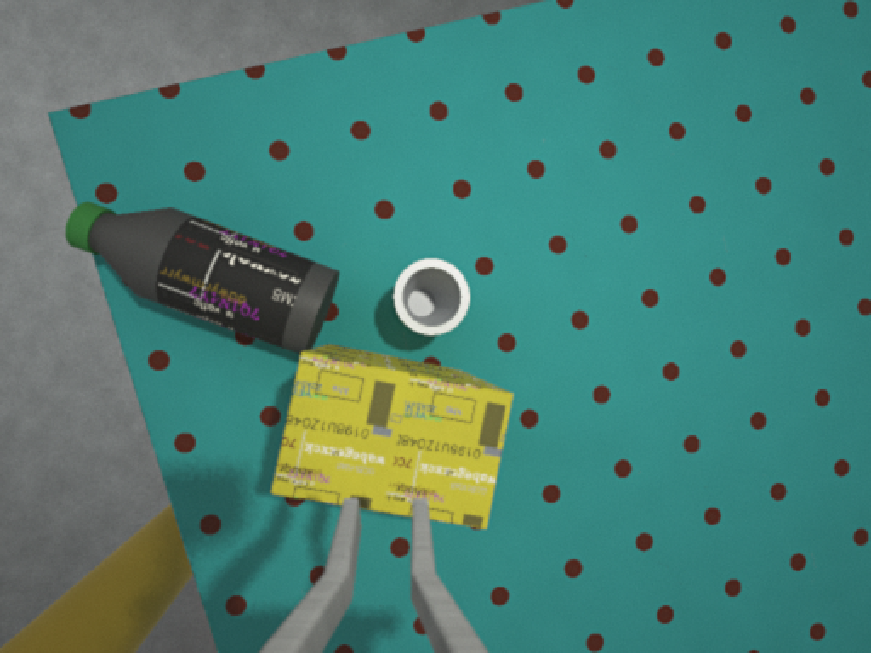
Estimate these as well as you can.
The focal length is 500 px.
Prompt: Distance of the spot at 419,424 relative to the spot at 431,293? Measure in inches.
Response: 6.2

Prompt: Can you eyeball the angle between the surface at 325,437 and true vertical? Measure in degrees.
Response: 90

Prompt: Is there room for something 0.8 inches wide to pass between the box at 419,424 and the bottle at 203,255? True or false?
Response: False.

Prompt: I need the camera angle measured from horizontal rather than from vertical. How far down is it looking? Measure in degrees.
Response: 83

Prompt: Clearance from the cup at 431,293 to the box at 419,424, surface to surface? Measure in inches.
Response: 0.8

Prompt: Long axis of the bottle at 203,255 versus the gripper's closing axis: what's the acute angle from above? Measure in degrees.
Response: 20

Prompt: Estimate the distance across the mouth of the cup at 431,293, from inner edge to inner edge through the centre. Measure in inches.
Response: 1.4

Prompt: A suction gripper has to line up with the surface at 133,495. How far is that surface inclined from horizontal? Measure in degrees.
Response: 0

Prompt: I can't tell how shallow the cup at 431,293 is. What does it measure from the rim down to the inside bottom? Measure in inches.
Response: 2.5

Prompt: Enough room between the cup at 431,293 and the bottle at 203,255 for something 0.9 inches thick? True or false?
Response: True.

